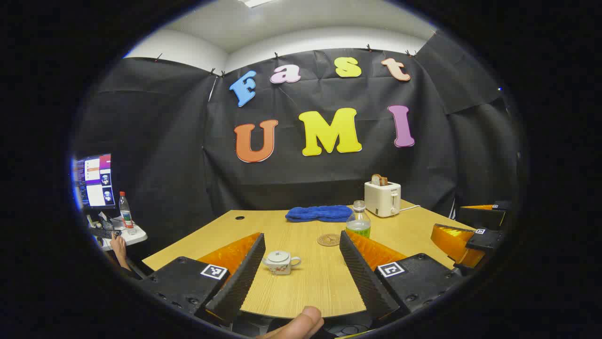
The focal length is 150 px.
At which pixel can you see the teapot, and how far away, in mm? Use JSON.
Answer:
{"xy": [281, 262], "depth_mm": 277}

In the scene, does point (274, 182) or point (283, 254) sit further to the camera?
point (274, 182)

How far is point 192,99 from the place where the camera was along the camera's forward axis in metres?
0.799

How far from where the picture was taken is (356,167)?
2.508 ft

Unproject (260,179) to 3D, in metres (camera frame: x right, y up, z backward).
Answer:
(-0.234, -0.045, -0.872)

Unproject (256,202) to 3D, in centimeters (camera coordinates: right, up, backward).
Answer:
(-27.4, -21.3, -88.9)

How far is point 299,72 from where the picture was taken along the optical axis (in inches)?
33.12

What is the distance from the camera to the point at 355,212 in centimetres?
29.9

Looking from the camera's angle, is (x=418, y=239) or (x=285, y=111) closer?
(x=418, y=239)

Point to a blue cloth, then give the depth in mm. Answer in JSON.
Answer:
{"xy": [320, 213], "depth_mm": 674}

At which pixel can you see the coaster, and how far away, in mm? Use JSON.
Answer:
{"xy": [328, 239], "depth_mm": 462}

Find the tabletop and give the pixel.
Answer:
[320, 287]

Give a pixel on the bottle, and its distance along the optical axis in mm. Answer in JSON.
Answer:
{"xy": [359, 219], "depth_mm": 286}

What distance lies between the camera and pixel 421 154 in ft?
2.123

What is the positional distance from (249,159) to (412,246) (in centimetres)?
94.3

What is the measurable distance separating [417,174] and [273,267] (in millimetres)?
868

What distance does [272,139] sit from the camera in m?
0.878

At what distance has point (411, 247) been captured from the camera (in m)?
0.292

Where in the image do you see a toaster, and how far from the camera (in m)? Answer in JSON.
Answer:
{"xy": [383, 197], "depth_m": 0.539}

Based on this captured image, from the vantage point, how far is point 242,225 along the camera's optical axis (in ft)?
2.104

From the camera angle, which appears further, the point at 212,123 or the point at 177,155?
the point at 212,123

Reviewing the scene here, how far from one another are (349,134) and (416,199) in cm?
59.6

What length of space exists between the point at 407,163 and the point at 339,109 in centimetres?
52.1
